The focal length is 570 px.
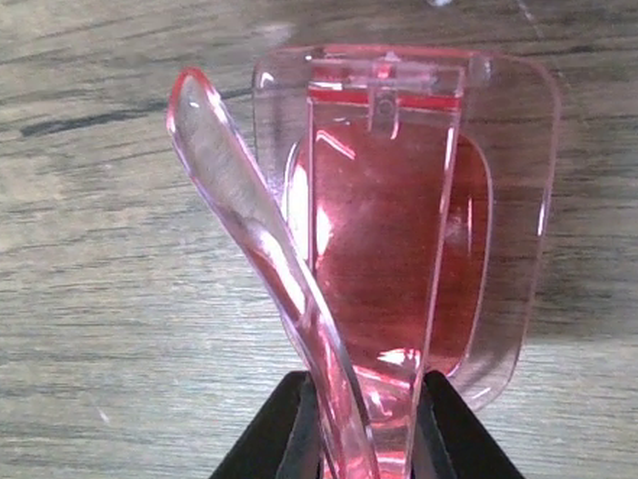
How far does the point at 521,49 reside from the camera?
7.8cm

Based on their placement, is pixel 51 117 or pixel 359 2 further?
pixel 51 117

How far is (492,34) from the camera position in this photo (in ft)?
0.257

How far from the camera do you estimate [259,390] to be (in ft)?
0.407

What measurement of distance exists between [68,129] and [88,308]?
0.041 metres

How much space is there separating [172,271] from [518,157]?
0.070 m

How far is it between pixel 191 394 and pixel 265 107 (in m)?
0.071

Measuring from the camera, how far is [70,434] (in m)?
0.150

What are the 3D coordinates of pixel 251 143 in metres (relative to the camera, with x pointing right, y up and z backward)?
(-0.011, 0.016, -0.096)

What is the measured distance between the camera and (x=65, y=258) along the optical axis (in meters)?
0.122

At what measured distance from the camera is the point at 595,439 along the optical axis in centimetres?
10.5

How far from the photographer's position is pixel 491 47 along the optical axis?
3.11 inches

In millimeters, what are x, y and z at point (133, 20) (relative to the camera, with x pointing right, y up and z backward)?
(-31, 36, -93)

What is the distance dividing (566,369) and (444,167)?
0.045 metres

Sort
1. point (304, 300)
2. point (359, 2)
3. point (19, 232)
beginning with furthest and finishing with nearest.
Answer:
point (19, 232) → point (304, 300) → point (359, 2)

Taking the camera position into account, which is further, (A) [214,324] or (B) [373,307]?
(A) [214,324]

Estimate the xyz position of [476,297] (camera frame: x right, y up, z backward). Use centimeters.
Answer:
(2.7, -1.0, -9.5)

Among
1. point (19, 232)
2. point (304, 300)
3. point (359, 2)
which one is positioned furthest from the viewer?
point (19, 232)

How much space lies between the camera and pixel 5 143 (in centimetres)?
11.3

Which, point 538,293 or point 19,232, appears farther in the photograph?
point 19,232

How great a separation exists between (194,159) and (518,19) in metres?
0.058

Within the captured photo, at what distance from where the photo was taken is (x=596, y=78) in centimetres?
7.7
